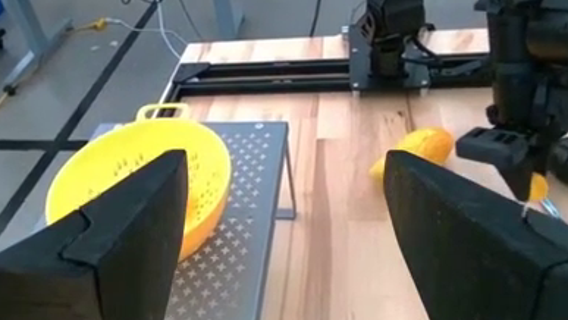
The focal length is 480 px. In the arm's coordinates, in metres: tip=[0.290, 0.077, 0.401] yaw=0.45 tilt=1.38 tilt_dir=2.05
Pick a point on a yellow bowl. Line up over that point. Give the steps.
Yellow bowl: pixel (113, 156)
Where the gripper would land: below the picture
Gap right in the picture: about -0.166 m
Gap up in the picture: about 0.265 m
Picture right, in the arm's axes = (cos(yaw), sin(yaw)) = (cos(0.45), sin(0.45)) = (0.900, 0.435)
Picture up, in the arm's axes = (-sin(yaw), cos(yaw)) = (-0.435, 0.900)
Move = gap right * picture right + gap up * picture up = -0.166 * (0.900, 0.435) + 0.265 * (-0.435, 0.900) = (-0.265, 0.166) m
New position = tip + move = (0.290, 0.077) + (-0.265, 0.166) = (0.025, 0.243) m
Length of the move = sqrt((-0.265)^2 + 0.166^2) = 0.313 m
Already lined up (within 0.02 m)? 0.313 >= 0.02, so no
